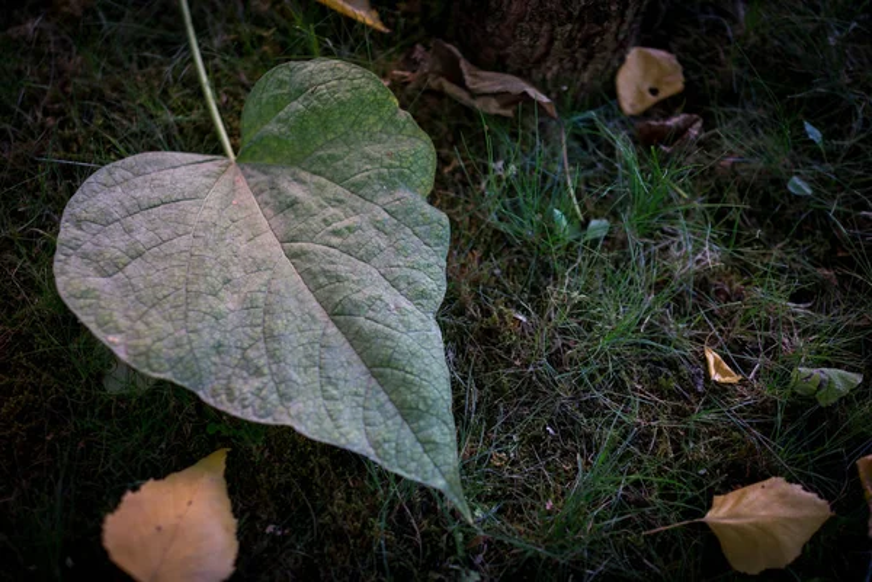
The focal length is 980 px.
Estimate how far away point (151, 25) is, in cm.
57.5
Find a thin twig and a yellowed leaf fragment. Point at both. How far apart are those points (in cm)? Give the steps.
Thin twig: pixel (567, 172), depth ≈ 54.5 cm
Yellowed leaf fragment: pixel (475, 82), depth ≈ 55.4 cm
Difference across the image ≈ 7.3 cm
Depth difference = 55.4 - 54.5 = 0.9 cm
Distance = √(difference across the image² + depth difference²) = √(7.3² + 0.9²) = 7.4 cm
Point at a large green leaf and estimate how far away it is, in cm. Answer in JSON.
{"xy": [282, 271], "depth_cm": 44.1}
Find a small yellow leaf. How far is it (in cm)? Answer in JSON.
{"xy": [766, 524], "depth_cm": 44.4}
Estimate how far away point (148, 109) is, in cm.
54.4
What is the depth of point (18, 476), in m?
0.444
